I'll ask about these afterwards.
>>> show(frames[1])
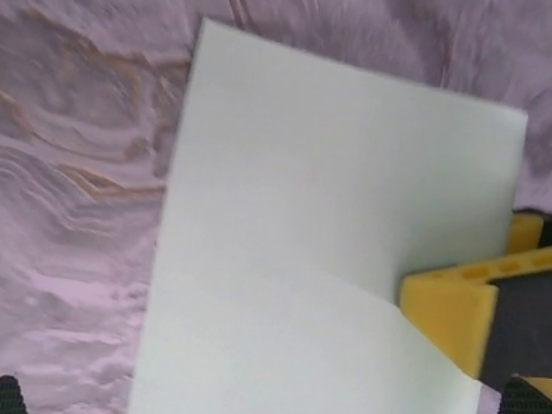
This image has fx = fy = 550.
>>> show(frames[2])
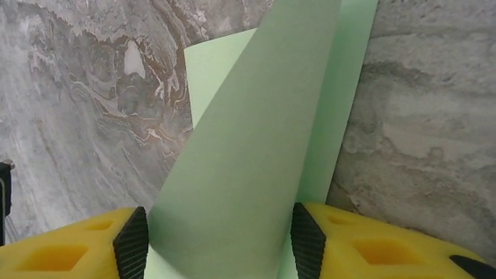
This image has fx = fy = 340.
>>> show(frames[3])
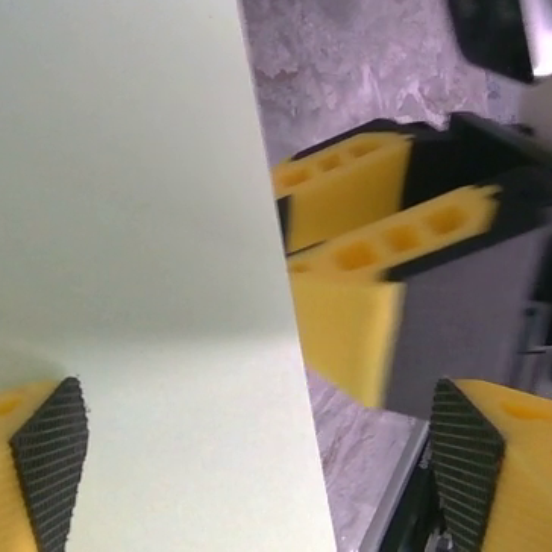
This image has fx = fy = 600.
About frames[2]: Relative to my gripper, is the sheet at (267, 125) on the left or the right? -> Right.
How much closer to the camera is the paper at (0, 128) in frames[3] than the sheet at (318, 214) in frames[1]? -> 13.5 cm.
